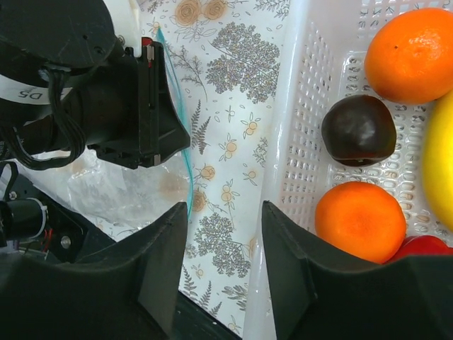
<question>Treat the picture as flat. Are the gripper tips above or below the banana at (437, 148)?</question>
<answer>The gripper tips appear below the banana at (437, 148) in the picture.</answer>
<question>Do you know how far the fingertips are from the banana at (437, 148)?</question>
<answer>It's 20.0 cm.</answer>
